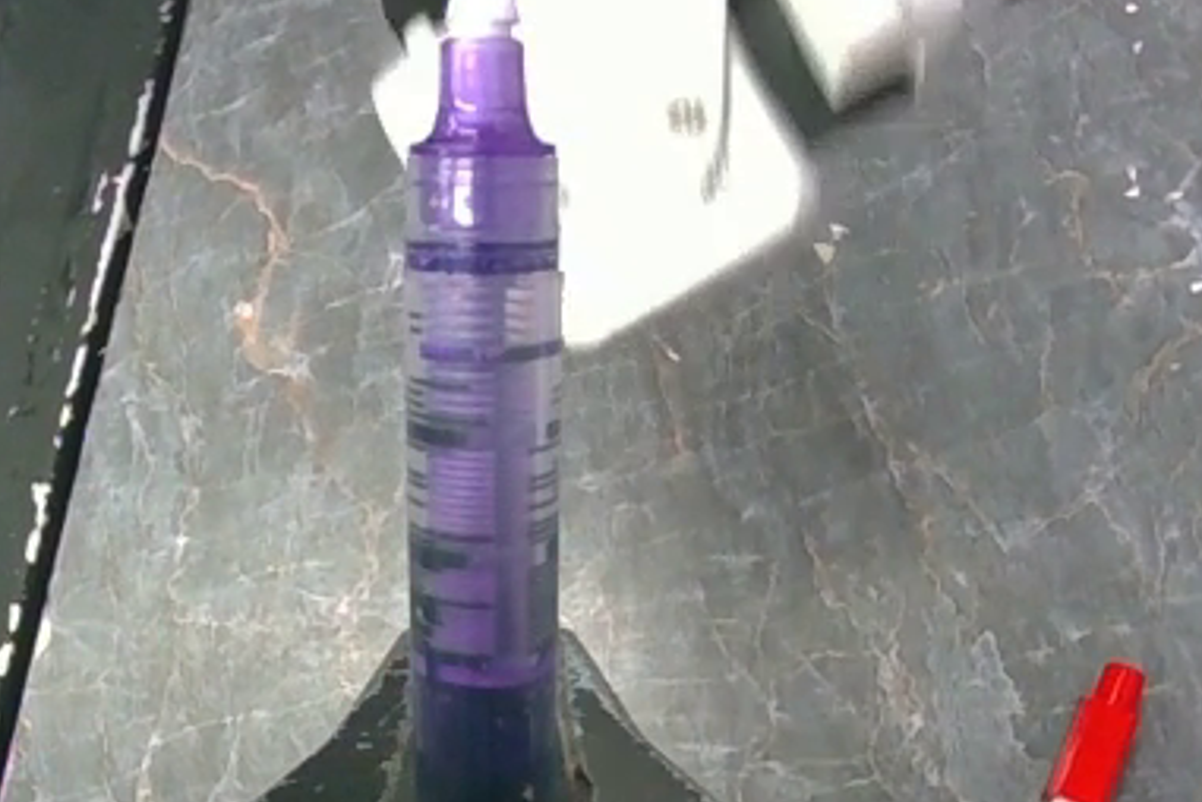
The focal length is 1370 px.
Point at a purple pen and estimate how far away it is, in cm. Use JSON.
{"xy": [487, 342], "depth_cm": 8.9}
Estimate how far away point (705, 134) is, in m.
0.169
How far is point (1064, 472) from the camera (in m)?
0.324
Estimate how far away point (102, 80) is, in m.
0.450
